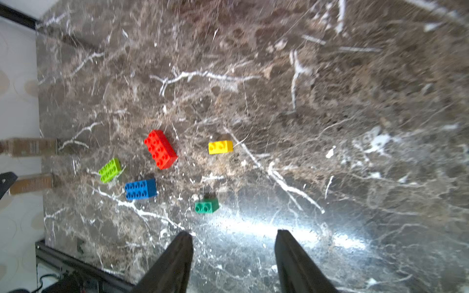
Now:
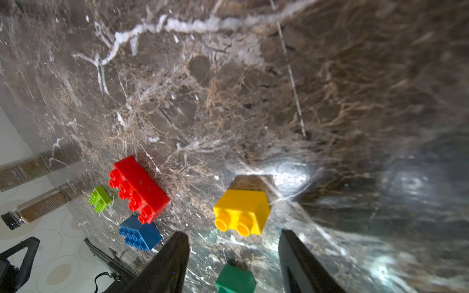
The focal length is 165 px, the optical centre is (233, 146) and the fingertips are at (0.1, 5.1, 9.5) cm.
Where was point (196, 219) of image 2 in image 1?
[191, 168]
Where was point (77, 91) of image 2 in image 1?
[140, 93]
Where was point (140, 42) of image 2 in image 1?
[193, 78]
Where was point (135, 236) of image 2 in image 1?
[140, 187]
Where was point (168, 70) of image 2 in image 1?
[202, 89]
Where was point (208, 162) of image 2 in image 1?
[209, 129]
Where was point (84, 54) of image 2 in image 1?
[158, 77]
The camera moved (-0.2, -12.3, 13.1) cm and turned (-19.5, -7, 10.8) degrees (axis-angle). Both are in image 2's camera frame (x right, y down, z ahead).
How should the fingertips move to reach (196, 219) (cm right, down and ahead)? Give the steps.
In image 1: (191, 168)
Lens distortion: small
Corrected for the turn = (191, 168) rotated by (19.5, 7, -10.8) degrees = (211, 117)
Disparity in y = 117 - 219 = -102 px
Pixels from centre = 117 - 146 = -29 px
Depth = (focal length * move down - pixels from centre * move ahead) / disparity = (165 * (-12.3) - (-29) * 13.1) / (-102) = (-2029.5 - (-379.9)) / (-102) = -1649.6 / (-102) = 16.2 cm
Right of the camera: about -3.7 cm
Down from the camera: about 6.8 cm
Offset = (right, down, depth) - fingertips = (-3.7, 6.8, 16.2) - (0.1, 5.1, 9.5) = (-3.8, 1.7, 6.7) cm
Between the fingers? no
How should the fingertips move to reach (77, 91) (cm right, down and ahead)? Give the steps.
In image 1: (140, 93)
Lens distortion: small
Corrected for the turn = (140, 93) rotated by (19.5, 7, -10.8) degrees = (138, 47)
Disparity in x = 138 - 77 = 61 px
Pixels from centre = 138 - 233 = -95 px
Depth = (focal length * move right - pixels from centre * move ahead) / disparity = (165 * (-0.2) - (-95) * 13.1) / 61 = (-33 - (-1244.5)) / 61 = 1211.5 / 61 = 19.9 cm
Right of the camera: about -19.0 cm
Down from the camera: about -6.1 cm
Offset = (right, down, depth) - fingertips = (-19.0, -6.1, 19.9) - (0.1, 5.1, 9.5) = (-19.1, -11.2, 10.4) cm
Between the fingers? no
